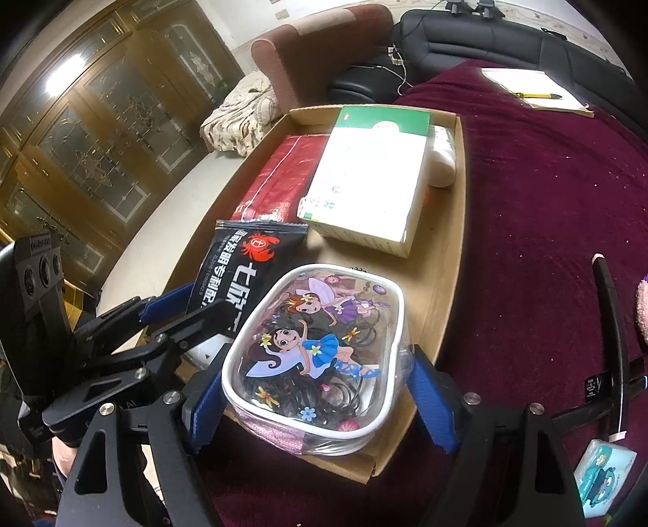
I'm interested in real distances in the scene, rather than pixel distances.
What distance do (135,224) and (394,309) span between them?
3057 mm

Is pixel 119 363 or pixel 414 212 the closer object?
pixel 119 363

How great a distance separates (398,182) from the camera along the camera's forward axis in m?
0.132

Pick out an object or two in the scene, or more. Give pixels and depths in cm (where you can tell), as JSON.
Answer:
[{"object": "blue card", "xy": [604, 478]}, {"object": "shallow cardboard box", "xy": [450, 292], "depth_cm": 11.8}, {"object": "green-and-white carton", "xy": [373, 178], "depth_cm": 13.9}, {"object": "black headband", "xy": [612, 324]}, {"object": "clear fairy-print pouch", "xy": [316, 357]}, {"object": "pen", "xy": [538, 96]}]

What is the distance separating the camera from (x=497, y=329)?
130mm

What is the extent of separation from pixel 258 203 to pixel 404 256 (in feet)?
0.414

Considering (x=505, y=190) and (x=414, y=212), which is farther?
(x=505, y=190)

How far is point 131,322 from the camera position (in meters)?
0.143

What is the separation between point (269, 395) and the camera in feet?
0.274

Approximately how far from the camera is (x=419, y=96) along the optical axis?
0.266m

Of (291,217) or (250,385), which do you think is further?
(291,217)

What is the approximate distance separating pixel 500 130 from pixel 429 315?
25.8cm

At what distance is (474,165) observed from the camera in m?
0.192

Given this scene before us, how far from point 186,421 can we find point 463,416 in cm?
9.0

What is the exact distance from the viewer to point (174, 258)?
5.490 ft

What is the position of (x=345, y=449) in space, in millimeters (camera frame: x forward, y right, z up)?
(79, 10, -65)

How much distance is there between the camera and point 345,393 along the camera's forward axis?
0.276ft

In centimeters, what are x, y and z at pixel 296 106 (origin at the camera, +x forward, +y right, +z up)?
(100.5, -11.5, 85.1)
